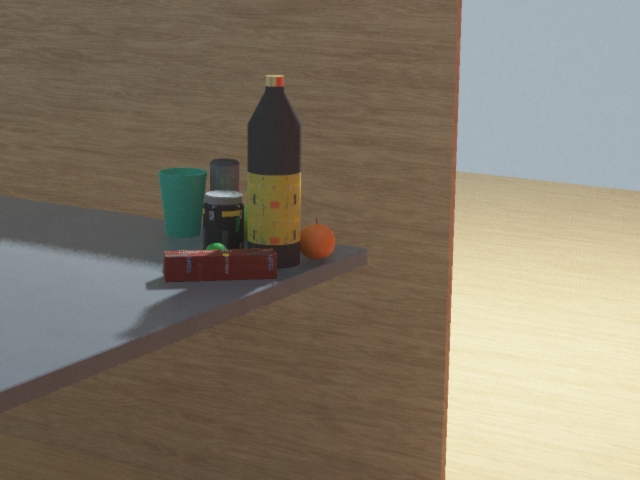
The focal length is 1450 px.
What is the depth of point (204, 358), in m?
3.16
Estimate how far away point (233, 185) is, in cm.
259.2
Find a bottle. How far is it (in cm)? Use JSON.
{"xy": [274, 175], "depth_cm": 234.2}
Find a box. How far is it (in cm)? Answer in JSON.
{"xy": [219, 265], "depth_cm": 228.9}
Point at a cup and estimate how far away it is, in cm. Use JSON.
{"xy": [182, 200], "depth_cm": 256.9}
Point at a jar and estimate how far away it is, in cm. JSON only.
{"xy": [223, 219], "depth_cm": 242.1}
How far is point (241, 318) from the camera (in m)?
3.09
